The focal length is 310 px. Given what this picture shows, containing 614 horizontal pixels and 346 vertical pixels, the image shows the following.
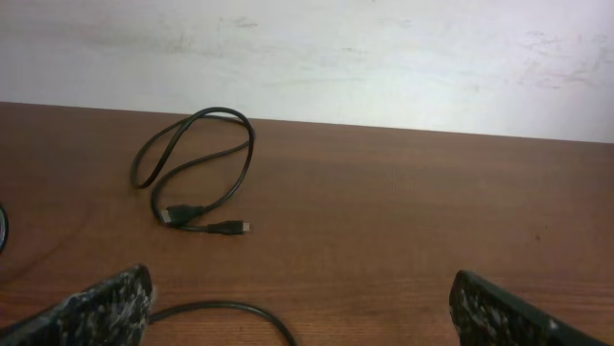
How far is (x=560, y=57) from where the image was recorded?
1.937 feet

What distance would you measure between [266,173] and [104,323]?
0.384 metres

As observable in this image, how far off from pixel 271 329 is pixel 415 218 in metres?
0.233

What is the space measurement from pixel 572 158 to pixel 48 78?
3.282 ft

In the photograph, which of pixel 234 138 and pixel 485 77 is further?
pixel 485 77

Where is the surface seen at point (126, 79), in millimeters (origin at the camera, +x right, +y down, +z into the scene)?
(-327, -170, 557)

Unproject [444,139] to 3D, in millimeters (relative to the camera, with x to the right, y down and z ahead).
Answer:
(274, -68, 623)

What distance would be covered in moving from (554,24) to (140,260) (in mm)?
751

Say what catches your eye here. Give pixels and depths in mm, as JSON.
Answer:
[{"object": "white wall", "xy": [385, 58], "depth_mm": 569}]

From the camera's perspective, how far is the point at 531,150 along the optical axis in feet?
2.054

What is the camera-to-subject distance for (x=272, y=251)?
33.0 centimetres

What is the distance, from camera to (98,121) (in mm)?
535

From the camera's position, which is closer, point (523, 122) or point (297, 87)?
point (297, 87)

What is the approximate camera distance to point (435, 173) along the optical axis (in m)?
0.506

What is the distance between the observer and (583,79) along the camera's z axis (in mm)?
617

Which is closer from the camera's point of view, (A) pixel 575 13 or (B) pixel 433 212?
(B) pixel 433 212

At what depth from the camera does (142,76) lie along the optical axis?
557 millimetres

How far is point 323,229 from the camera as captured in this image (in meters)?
0.367
